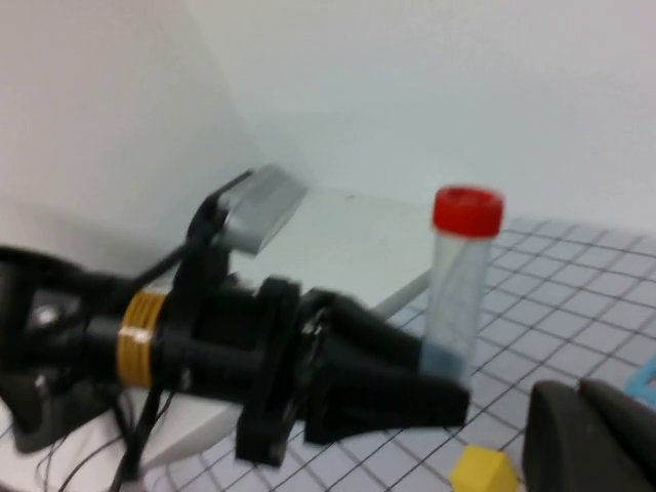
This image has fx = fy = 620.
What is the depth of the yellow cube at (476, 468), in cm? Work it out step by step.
Actual size ≈ 4.5 cm
Edges: (453, 468), (513, 468)
Size in the image = 513 − 453 = 60 px
Depth = focal length × actual size ÷ size in the image = 620 × 4.5 ÷ 60 = 46.5 cm
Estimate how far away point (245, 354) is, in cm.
25.3
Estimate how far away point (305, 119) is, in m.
1.207
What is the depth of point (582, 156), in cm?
71.0
